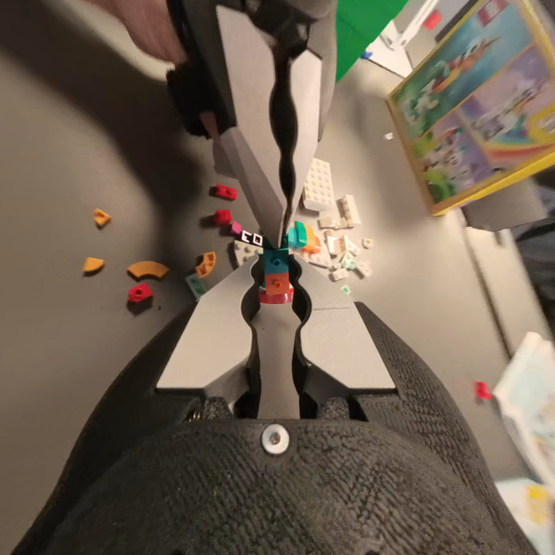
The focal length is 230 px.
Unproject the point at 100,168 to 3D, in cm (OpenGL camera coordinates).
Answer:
(-11.0, 6.8, -14.5)

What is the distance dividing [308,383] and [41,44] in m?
0.253

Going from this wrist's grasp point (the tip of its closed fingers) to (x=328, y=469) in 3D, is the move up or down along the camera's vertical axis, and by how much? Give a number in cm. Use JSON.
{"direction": "down", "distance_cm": 5.1}

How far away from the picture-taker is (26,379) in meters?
0.107

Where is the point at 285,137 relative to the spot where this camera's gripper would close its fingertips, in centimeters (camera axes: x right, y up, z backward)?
(0.5, 6.5, 2.3)

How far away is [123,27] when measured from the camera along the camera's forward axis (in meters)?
0.178

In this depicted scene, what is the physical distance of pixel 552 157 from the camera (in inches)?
9.14

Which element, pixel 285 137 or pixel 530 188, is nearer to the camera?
pixel 285 137

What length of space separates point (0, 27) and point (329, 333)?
25.7cm

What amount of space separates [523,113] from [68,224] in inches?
15.86

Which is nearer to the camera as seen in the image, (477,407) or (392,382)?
(392,382)

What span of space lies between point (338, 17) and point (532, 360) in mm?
485

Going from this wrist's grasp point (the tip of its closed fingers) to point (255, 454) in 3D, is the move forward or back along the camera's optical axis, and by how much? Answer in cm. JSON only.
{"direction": "back", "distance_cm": 10.5}

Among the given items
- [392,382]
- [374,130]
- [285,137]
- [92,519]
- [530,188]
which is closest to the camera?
[92,519]

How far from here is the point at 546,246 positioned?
2930 millimetres

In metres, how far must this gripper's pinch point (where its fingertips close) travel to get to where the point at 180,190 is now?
0.085

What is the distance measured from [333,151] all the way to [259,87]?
0.585 feet

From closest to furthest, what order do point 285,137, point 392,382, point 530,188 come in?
point 392,382 < point 285,137 < point 530,188

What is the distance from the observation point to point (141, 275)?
0.138 m

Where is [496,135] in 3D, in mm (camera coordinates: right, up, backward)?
(238, 154, -253)

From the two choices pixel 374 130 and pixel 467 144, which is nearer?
pixel 467 144

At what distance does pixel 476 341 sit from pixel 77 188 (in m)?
0.415

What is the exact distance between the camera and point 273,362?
0.163m

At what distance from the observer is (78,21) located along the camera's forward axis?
6.40 inches

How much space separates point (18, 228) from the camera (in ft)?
0.394

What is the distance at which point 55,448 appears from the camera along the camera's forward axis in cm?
10.6

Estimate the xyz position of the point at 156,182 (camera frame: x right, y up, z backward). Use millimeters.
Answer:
(-83, 65, -159)
